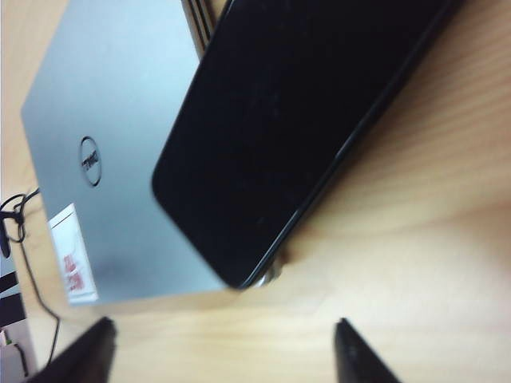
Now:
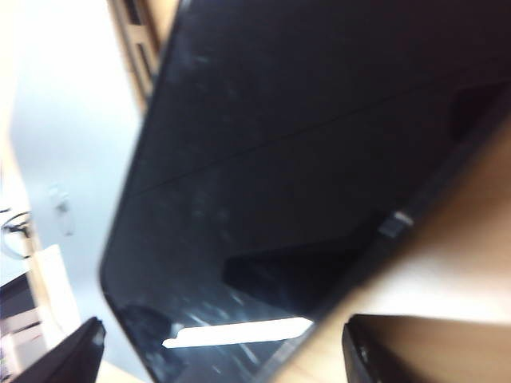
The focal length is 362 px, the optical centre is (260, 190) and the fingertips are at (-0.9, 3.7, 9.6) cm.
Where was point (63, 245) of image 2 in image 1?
[84, 199]
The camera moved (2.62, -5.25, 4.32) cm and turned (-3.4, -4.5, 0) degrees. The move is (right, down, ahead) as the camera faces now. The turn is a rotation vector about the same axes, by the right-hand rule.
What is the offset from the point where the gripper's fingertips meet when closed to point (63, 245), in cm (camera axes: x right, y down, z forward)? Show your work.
Same point in image 1: (84, 199)
Lens distortion: small
Without the rotation = (84, 199) rotated by (3.4, 4.5, 0) degrees = (118, 178)
Shift in y = 178 - 245 = -67 px
Pixels from centre = 178 - 190 = -12 px
Depth = (focal length * move down - pixels from centre * move ahead) / shift = (362 * (-5.25) - (-12) * 4.32) / (-67) = (-1900.5 - (-51.84)) / (-67) = -1848.66 / (-67) = 27.6 cm
Right of the camera = (x - centre x) * depth / focal length = (63 - 260) * 27.6 / 362 = -15.0 cm
Down from the camera = (y - centre y) * depth / focal length = (245 - 190) * 27.6 / 362 = 4.2 cm
From the fingertips = (right, down, depth) - fingertips = (-15.0, 4.2, 27.6) - (-0.9, 3.7, 9.6) = (-14.1, 0.5, 18.0) cm
Between the fingers? no
